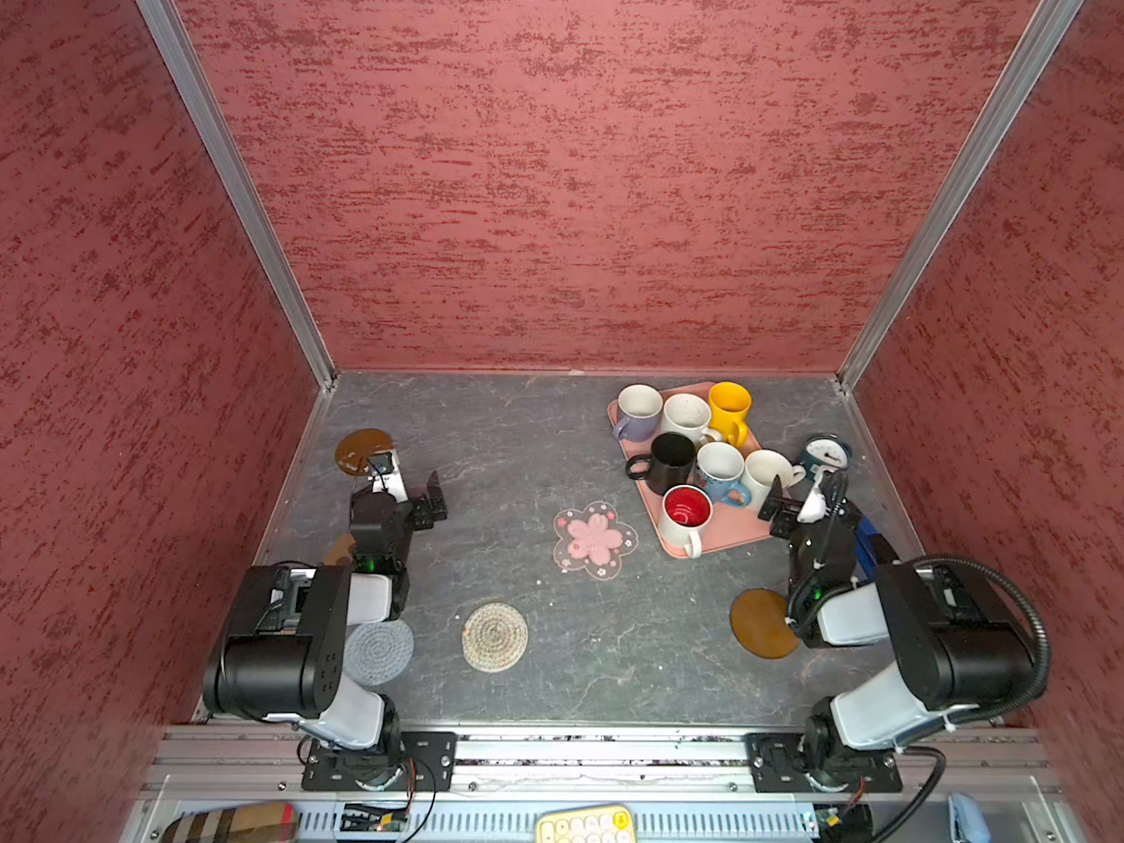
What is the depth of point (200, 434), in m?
0.859
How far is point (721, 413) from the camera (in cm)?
104.8
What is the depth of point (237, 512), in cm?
95.9
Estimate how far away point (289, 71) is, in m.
0.800
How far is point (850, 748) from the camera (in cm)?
64.4
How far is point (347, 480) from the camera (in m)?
1.068
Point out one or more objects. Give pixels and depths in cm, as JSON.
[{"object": "plaid glasses case", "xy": [208, 837], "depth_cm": 68.1}]
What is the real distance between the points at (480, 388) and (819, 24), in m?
0.851
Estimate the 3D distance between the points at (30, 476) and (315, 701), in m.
0.421
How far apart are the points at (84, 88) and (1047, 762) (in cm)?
152.0
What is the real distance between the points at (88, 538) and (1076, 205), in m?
1.311
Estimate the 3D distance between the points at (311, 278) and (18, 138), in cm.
52.5
